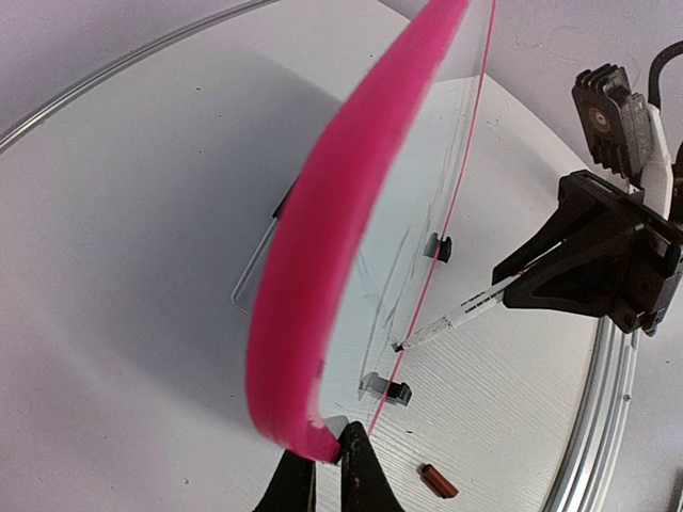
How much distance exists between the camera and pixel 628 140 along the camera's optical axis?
5.17 inches

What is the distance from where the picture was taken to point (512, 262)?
0.191 m

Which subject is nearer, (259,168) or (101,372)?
(101,372)

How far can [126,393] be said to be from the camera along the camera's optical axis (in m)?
0.235

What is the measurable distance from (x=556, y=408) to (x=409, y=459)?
20.4cm

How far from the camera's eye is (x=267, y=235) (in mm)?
328

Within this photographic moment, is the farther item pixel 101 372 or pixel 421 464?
pixel 421 464

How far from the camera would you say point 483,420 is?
1.018 feet

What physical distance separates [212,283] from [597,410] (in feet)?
1.562

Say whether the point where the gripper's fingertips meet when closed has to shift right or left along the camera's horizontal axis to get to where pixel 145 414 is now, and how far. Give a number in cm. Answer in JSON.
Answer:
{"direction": "left", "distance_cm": 14.3}

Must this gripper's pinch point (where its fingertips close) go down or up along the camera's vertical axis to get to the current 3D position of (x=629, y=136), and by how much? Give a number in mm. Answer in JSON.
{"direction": "up", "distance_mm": 107}

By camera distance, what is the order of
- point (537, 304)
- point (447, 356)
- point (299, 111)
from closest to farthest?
point (537, 304) < point (447, 356) < point (299, 111)

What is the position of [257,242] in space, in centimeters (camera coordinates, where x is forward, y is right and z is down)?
(32.2, -6.7, -0.6)

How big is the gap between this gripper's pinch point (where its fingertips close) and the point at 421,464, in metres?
0.241

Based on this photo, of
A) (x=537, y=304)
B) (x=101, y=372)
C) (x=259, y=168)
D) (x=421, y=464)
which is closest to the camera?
(x=537, y=304)

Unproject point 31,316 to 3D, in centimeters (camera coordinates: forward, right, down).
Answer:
(23.1, -25.4, 5.6)

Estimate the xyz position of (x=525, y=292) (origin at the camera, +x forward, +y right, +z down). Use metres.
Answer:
(0.177, 0.104, 0.023)

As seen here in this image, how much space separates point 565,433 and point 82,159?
0.611 meters

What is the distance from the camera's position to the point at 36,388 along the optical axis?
0.210 metres

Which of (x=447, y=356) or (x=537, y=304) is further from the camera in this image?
(x=447, y=356)

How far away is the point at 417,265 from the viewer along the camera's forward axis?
1.190 feet

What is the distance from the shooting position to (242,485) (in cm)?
23.2

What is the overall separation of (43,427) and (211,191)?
0.856ft

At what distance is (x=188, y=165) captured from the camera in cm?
33.5

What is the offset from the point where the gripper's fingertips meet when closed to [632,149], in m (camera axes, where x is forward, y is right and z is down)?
(0.040, 0.149, -0.101)

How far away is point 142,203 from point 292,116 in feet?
0.648

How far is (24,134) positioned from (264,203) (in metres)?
0.298
